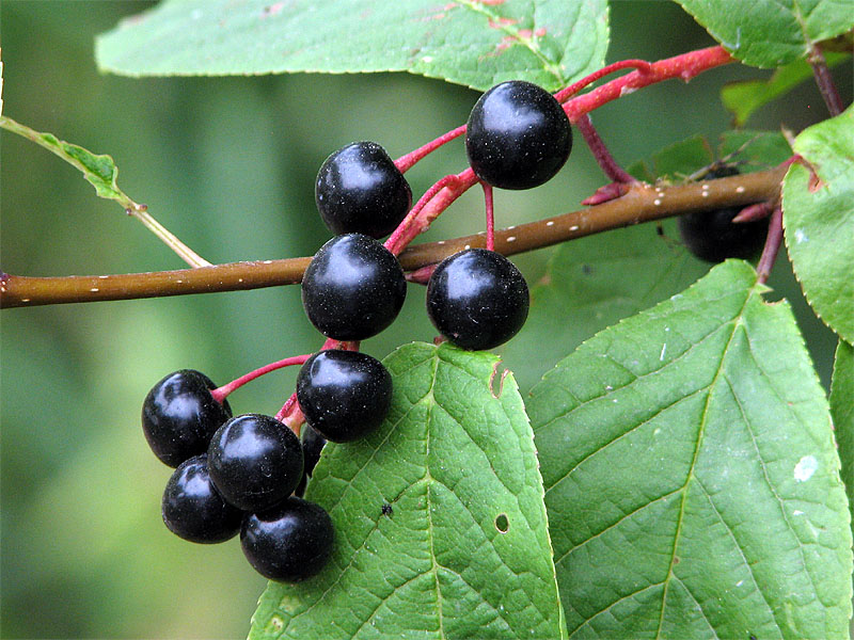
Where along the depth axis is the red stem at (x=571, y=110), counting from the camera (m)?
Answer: roughly 0.100 meters
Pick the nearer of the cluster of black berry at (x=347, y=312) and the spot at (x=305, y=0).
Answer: the cluster of black berry at (x=347, y=312)
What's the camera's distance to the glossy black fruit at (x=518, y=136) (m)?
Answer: roughly 0.091 meters
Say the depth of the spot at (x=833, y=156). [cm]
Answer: roughly 9.5 centimeters
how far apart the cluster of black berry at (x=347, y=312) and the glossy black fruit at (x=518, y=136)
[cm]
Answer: roughly 1.8 centimeters
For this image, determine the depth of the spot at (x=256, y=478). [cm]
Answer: roughly 8.8 centimeters
